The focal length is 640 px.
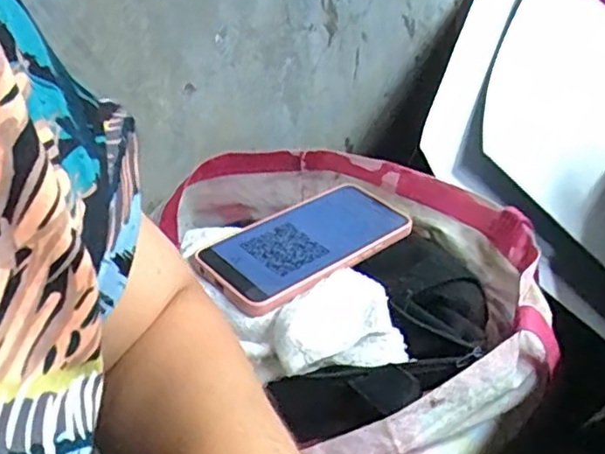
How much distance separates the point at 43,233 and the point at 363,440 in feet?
0.798

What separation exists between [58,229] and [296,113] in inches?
25.06

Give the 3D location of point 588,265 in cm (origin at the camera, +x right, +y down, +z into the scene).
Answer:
(34.5, 4.6, 77.1)

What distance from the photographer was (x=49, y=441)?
8.03 inches

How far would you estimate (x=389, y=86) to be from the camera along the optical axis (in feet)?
3.351

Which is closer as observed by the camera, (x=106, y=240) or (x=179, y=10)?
(x=106, y=240)

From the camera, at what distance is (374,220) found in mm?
522

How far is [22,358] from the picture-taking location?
0.668 ft

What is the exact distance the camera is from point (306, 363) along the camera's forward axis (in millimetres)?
390

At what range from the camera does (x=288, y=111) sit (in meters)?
0.816

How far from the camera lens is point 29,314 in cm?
20.5

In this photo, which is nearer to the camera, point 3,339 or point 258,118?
point 3,339

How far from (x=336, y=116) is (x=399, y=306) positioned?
50.3cm

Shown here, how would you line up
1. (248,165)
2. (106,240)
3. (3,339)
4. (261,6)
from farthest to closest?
(261,6) > (248,165) > (106,240) > (3,339)

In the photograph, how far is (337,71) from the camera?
87.9 centimetres

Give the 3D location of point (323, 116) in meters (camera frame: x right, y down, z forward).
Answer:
(0.029, -0.150, 0.877)

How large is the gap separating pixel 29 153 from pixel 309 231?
1.030 ft

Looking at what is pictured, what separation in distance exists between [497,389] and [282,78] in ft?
1.680

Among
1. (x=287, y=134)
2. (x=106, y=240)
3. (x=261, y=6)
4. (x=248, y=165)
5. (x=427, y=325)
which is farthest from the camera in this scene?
(x=287, y=134)

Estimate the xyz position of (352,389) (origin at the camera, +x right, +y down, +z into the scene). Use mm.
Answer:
(30, 97, 384)

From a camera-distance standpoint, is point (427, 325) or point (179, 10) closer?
point (427, 325)

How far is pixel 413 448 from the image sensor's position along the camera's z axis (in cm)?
38.9

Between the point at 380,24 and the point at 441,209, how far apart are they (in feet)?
1.527
